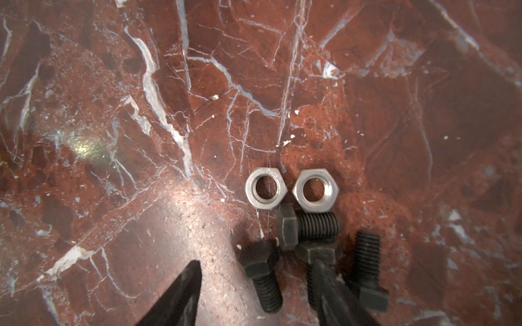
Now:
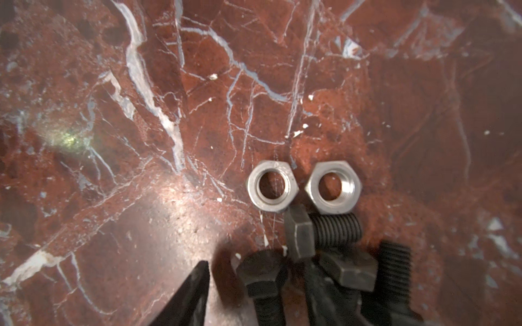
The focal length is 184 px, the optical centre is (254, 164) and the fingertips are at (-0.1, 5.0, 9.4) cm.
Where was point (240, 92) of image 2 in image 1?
[238, 110]
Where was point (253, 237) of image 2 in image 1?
[251, 230]
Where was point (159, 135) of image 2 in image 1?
[171, 148]
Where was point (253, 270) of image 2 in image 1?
[250, 256]
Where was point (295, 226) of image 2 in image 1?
[283, 220]
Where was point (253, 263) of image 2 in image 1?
[251, 251]
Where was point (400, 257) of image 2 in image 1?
[370, 244]
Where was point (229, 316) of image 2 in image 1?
[233, 297]
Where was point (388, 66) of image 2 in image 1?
[361, 84]
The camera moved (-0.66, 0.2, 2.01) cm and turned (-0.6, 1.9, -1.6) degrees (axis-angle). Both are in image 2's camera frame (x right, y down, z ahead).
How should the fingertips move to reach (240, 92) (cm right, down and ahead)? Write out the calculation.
In image 1: (238, 110)
Lens distortion: small
Without the rotation = (238, 110) rotated by (0.6, -1.9, 1.6) degrees = (233, 107)
Parallax in y = 107 − 92 = 15 px
Pixels from centre = 107 − 164 = -57 px
Depth = (focal length × move down − pixels from centre × move ahead) / parallax = (184 × 0.2 − (-57) × 2.01) / 15 = (36.8 − (-114.57)) / 15 = 151.37 / 15 = 10.1 cm
Right of the camera ≈ -0.8 cm
Down from the camera ≈ -3.7 cm
Offset = (right, down, depth) − fingertips = (-0.8, -3.7, 10.1) − (-0.1, 5.0, 9.4) = (-0.7, -8.7, 0.7) cm
Would the fingertips close on that exact spot? no
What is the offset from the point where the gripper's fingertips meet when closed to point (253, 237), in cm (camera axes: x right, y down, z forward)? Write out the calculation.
In image 1: (251, 230)
Lens distortion: small
Without the rotation = (251, 230) rotated by (0.6, -1.9, 1.6) degrees = (243, 228)
Parallax in x = 243 − 253 = -10 px
Pixels from centre = 243 − 254 = -11 px
Depth = (focal length × move right − pixels from centre × move ahead) / parallax = (184 × (-0.66) − (-11) × 2.01) / (-10) = (-121.44 − (-22.11)) / (-10) = -99.33 / (-10) = 9.9 cm
Right of the camera ≈ 0.0 cm
Down from the camera ≈ 3.7 cm
Offset = (right, down, depth) − fingertips = (0.0, 3.7, 9.9) − (-0.1, 5.0, 9.4) = (0.1, -1.3, 0.5) cm
Would the fingertips close on that exact spot? maybe
